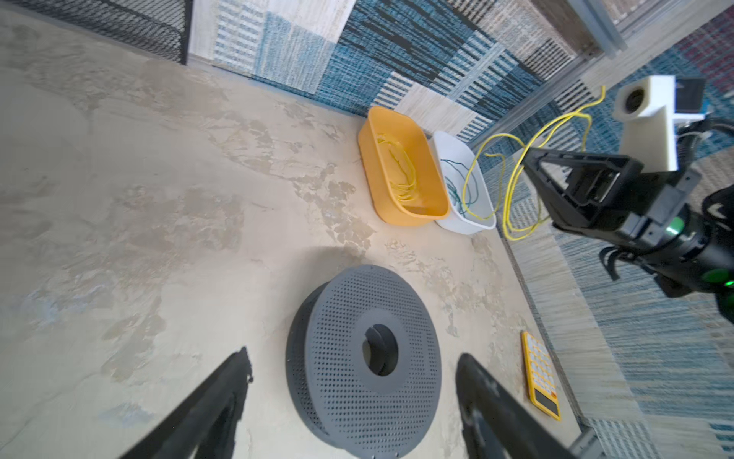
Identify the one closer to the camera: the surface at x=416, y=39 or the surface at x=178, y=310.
The surface at x=178, y=310.
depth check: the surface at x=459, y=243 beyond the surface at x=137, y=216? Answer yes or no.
Yes.
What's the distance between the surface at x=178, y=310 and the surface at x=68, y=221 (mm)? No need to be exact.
138 millimeters.
